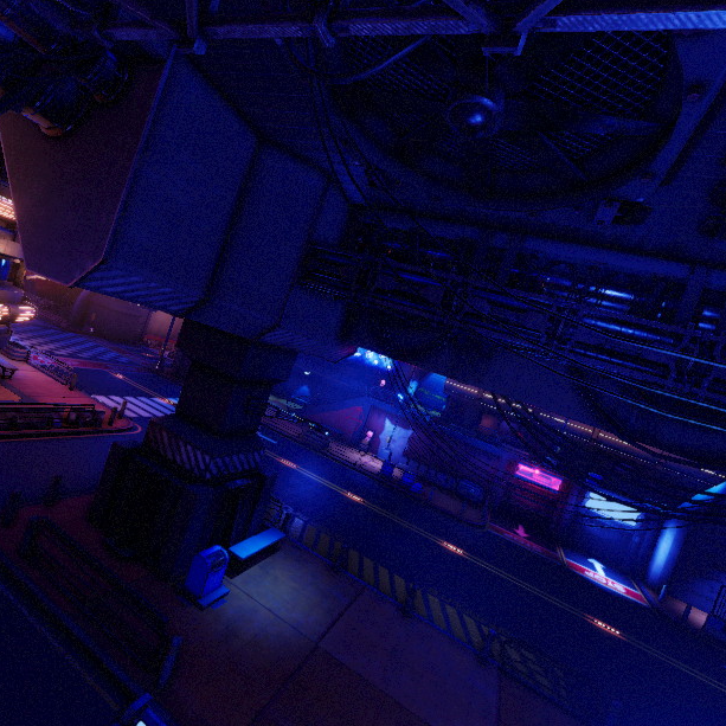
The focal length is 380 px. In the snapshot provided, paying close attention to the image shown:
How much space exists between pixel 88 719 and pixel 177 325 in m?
56.7

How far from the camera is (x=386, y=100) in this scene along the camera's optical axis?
5.57 m

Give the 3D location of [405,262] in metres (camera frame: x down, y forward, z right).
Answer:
(-3.41, 12.90, 1.45)

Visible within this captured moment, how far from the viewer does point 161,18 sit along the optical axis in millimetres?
2990

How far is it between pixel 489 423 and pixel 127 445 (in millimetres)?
32098

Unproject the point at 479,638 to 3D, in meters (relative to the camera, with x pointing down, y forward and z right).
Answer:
(9.98, 13.56, 4.19)

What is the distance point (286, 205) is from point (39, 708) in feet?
39.9

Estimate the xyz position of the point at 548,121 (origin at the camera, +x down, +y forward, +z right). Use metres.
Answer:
(-3.10, 4.90, 2.39)

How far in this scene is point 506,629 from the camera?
14.7 metres

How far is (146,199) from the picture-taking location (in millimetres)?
8140

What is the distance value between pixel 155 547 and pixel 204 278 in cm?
824

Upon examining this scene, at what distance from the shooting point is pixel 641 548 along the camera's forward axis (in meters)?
26.4

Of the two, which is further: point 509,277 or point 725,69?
point 509,277

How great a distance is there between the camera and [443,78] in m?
5.11

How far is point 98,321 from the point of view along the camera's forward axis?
46773mm

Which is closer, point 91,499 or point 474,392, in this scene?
point 91,499

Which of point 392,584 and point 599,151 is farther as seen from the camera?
point 392,584

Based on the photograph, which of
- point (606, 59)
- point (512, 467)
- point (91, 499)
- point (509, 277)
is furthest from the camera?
point (512, 467)

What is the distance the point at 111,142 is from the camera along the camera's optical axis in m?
8.00

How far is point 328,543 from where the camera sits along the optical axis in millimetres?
16604

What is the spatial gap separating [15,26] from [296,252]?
6540 millimetres

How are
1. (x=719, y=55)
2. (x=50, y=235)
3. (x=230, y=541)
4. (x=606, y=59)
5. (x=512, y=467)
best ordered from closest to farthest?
(x=719, y=55) < (x=606, y=59) < (x=50, y=235) < (x=230, y=541) < (x=512, y=467)

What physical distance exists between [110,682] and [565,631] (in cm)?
1684
